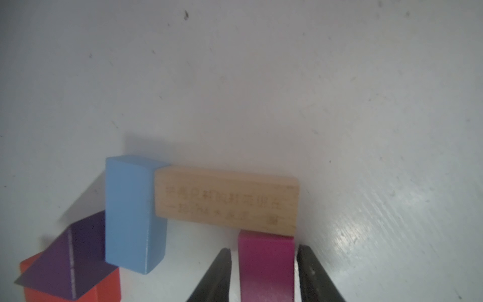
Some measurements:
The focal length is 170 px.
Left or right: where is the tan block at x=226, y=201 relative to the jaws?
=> I'm going with left.
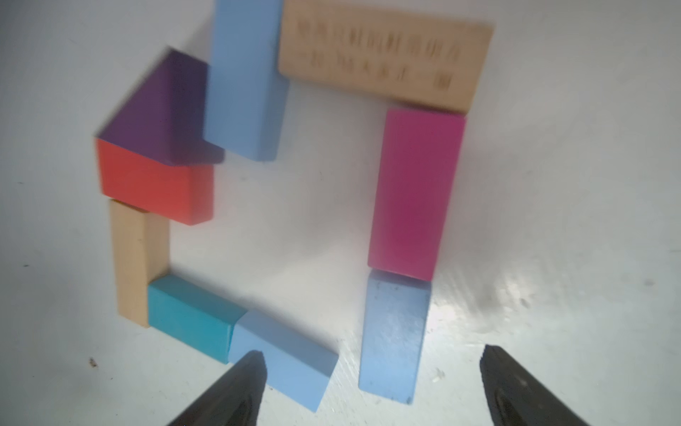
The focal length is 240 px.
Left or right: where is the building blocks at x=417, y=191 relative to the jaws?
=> I'm going with right.
